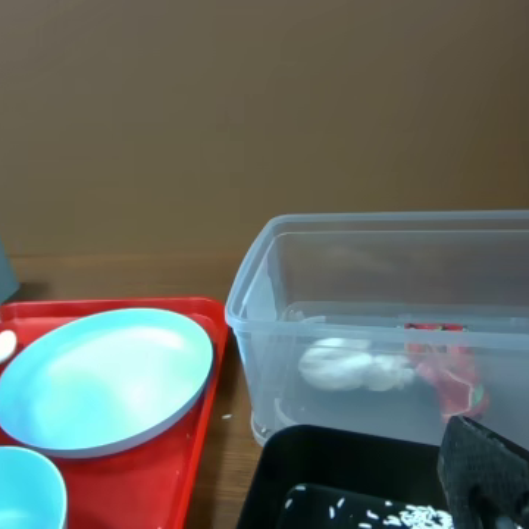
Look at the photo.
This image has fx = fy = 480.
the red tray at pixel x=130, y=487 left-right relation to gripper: left
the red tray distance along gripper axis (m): 0.15
